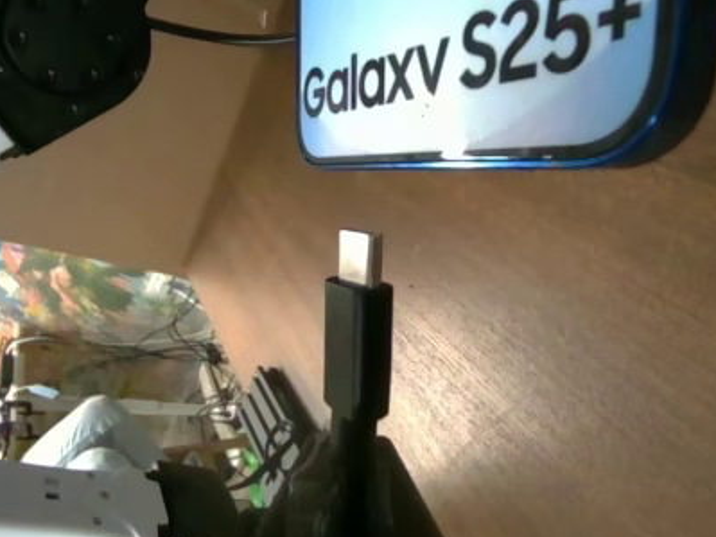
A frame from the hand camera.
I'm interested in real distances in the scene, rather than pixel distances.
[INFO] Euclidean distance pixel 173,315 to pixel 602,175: 216.6cm
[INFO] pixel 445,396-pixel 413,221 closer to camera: Pixel 445,396
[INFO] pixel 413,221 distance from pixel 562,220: 14.1cm
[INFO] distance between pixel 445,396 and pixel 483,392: 3.4cm
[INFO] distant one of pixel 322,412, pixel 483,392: Pixel 322,412
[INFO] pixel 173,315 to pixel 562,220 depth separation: 195.1cm
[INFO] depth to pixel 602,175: 34.1cm
